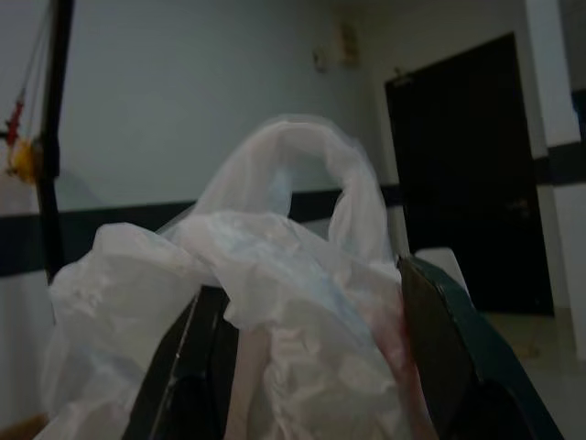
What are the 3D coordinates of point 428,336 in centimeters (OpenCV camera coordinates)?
(2.8, 2.6, 7.7)

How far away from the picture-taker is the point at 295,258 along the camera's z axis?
7.9cm

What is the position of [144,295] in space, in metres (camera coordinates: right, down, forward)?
(-0.038, 0.021, 0.094)

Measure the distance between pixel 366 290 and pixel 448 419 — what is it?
0.098 feet

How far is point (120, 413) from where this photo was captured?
0.327 feet

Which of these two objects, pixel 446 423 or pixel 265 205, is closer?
pixel 446 423

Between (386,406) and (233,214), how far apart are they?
5.7 centimetres

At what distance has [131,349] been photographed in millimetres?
97

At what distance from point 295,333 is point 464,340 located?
3.2 cm

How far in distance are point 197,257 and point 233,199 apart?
0.115 ft

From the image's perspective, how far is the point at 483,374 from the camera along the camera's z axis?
0.065 metres

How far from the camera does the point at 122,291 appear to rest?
0.098 meters

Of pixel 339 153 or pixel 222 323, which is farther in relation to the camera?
pixel 339 153

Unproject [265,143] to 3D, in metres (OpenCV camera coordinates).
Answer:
(-0.010, -0.024, 0.128)

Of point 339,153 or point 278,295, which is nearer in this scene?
point 278,295

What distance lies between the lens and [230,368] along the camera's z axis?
77 mm

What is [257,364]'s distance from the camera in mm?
77

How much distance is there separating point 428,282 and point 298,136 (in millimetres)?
67

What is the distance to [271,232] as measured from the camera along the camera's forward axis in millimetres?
87

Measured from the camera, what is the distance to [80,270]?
110mm
